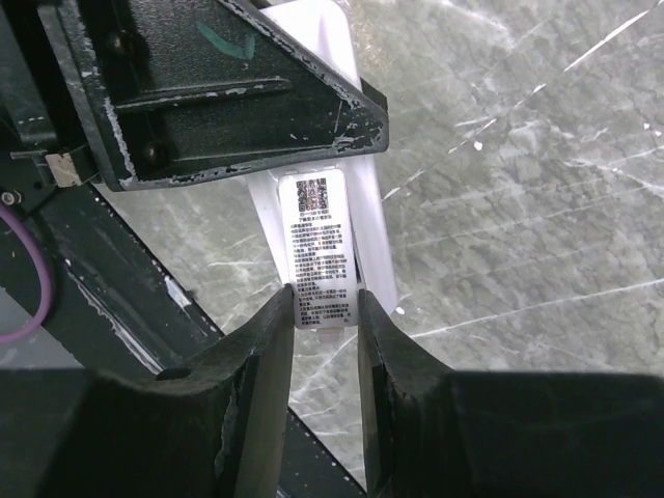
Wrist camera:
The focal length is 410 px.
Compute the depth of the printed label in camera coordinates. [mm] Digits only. 144
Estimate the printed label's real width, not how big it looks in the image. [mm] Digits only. 24
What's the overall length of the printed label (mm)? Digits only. 56
